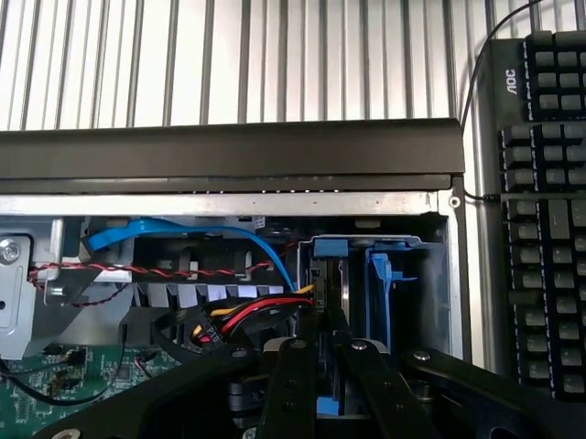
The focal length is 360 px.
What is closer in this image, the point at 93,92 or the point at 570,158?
the point at 570,158

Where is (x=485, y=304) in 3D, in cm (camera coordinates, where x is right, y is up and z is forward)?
(16.7, -7.0, 30.9)

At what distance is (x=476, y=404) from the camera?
0.088 m

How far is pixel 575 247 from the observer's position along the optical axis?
0.922 feet

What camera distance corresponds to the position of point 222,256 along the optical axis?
0.235 m

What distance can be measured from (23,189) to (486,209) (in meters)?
0.340

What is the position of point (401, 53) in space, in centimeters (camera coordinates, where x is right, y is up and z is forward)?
(11.1, 17.3, 36.5)

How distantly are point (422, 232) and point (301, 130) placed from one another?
77 mm

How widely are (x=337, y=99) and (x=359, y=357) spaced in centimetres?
31.0

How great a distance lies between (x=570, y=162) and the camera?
29.0 centimetres

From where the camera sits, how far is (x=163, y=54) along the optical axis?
1.273ft

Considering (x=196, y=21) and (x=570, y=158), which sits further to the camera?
(x=196, y=21)

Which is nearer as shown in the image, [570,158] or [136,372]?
[570,158]

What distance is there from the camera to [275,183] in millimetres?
168

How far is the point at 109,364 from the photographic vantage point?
0.322m

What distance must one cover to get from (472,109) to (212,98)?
0.259 meters

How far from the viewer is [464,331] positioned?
0.509 ft

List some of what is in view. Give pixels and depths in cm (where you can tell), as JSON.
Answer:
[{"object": "flat blue cable", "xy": [140, 227]}, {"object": "disk", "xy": [331, 302], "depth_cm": 17.4}, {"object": "keyboard", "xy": [545, 209], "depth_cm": 28.9}]
